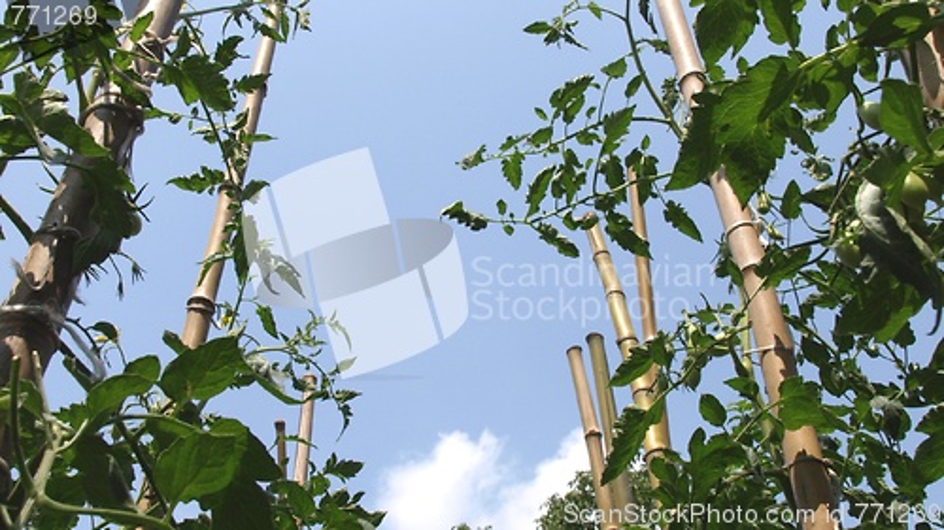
From the camera's viewpoint, the farther of the spot at x=761, y=159 and the spot at x=873, y=227 is the spot at x=761, y=159.
Measured in 3D, the distance from the spot at x=97, y=212 to the green leaf at x=697, y=148 is 40.7 cm.
The distance from the camera to the green leaf at x=697, y=148 is 92.8 cm.
The distance from the camera to the spot at x=50, y=298 is 87.6 cm.
